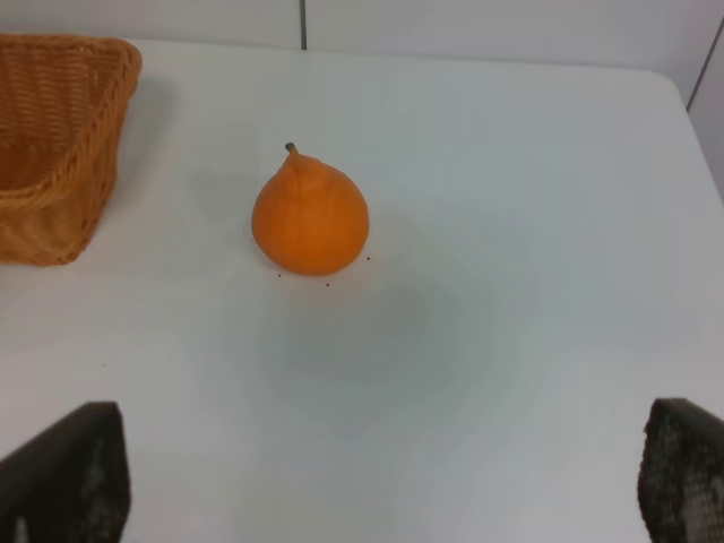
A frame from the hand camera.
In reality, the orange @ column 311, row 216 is 8.1 centimetres wide.
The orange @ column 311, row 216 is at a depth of 44.6 centimetres.
